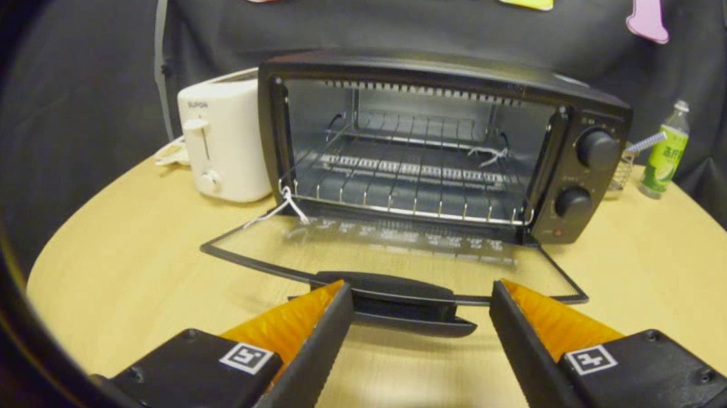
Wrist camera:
Operator: I need to know which is nearer the camera, the surface at <501, 212> or the surface at <577, 340>. Use a full sentence.
Robot: For the surface at <501, 212> versus the surface at <577, 340>, closer to the camera is the surface at <577, 340>.
Operator: How much farther from the camera is the surface at <515, 234> than the surface at <643, 338> in mm? Use a full sentence.
Robot: Relative to the surface at <643, 338>, the surface at <515, 234> is further back by 214 millimeters.
Operator: does the surface at <486, 74> sit further than 300 millimeters away from the lens
Robot: no
